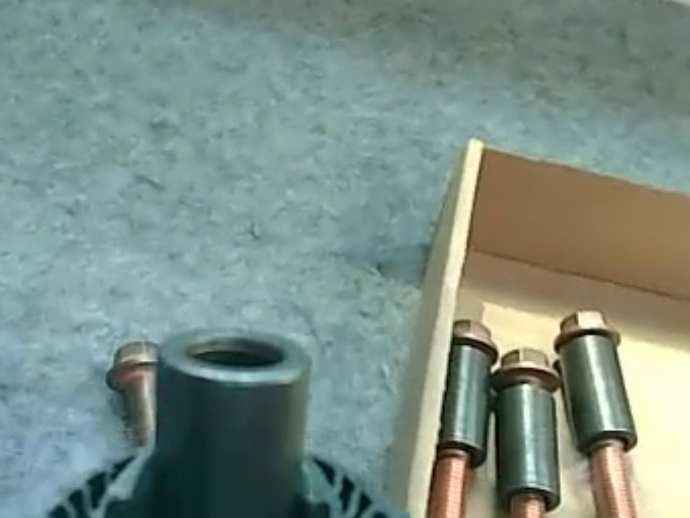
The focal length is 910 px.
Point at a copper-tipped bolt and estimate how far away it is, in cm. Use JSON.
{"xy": [132, 376], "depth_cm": 27.2}
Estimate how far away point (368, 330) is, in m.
0.307
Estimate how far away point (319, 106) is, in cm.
37.3
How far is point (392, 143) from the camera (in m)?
0.365
